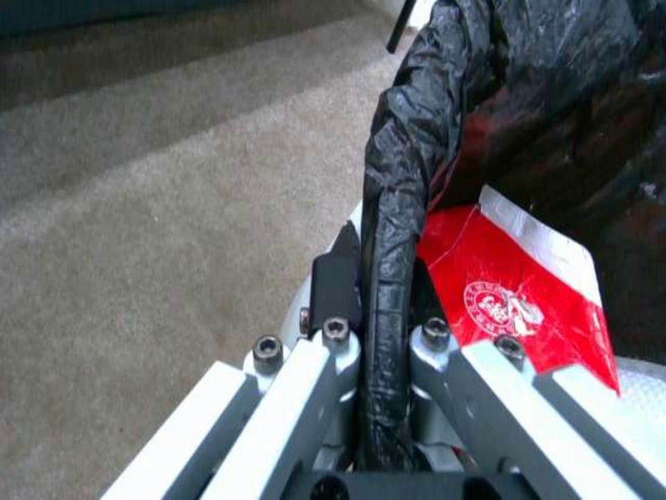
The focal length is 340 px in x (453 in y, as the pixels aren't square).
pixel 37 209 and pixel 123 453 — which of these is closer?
pixel 123 453

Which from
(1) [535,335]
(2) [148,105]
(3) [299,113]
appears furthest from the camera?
(3) [299,113]

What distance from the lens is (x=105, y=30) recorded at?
0.595 meters

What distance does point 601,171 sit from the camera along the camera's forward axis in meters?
0.203

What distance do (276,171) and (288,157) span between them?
1.46 inches

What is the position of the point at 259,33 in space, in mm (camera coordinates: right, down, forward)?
(-159, -349, 735)

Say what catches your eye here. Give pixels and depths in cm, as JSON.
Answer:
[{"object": "flat red snack packet", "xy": [517, 299], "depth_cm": 20.1}]

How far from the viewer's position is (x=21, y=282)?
0.399 m

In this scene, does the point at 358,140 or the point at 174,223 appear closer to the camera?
the point at 174,223

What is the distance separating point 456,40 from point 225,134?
20.46 inches

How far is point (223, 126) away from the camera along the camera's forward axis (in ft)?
1.970

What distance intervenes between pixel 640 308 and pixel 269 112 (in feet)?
1.925

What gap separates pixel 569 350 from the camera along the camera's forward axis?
7.26 inches

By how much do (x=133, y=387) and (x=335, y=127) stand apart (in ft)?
1.627

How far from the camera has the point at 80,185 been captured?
1.539 ft

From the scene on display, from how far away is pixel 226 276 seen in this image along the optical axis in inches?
19.44

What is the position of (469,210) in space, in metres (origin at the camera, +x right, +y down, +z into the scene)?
(0.091, -0.019, 0.226)

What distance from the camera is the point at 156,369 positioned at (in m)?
0.415
